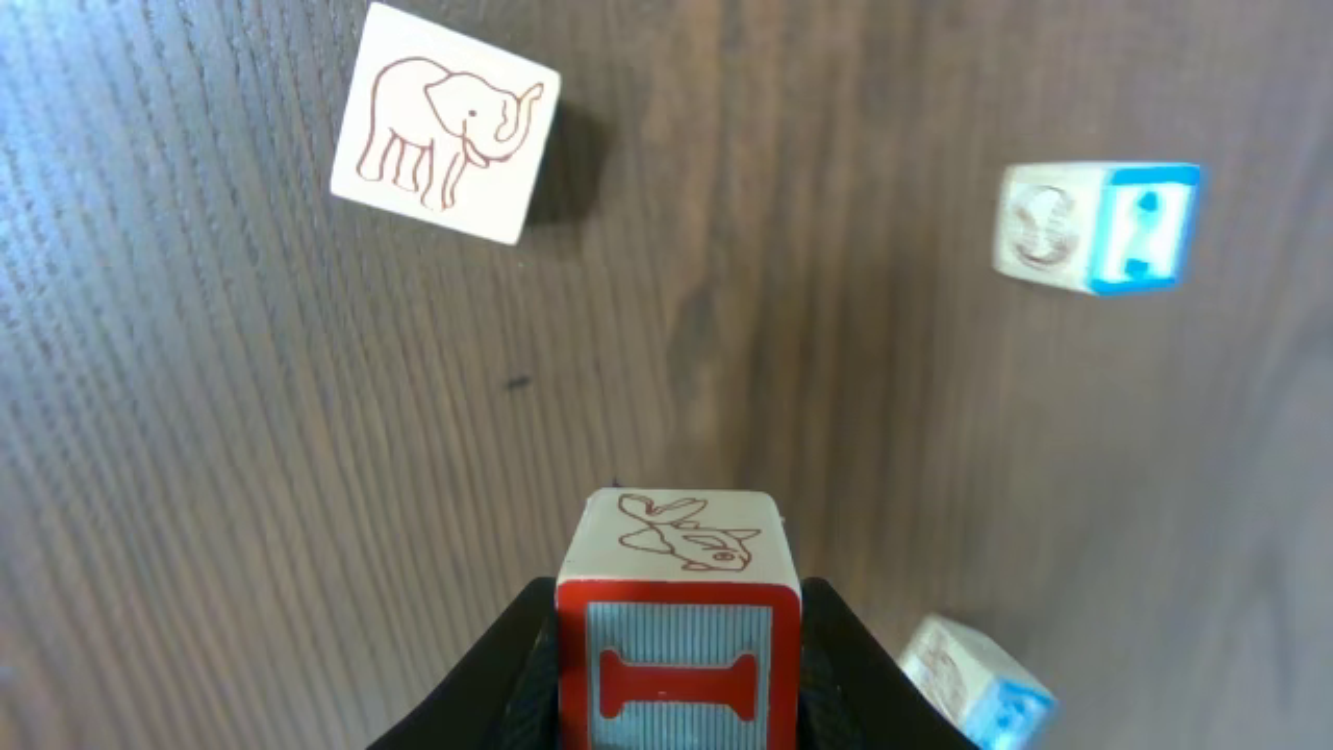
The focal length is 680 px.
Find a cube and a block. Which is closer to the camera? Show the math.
Cube: pixel (1094, 221), depth ≈ 15.7 cm
Block: pixel (677, 586), depth ≈ 8.0 cm
Compare the depths: 8.0 < 15.7
Closer: block
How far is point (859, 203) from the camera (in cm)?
16.8
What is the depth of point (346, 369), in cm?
14.3
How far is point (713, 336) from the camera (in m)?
0.17
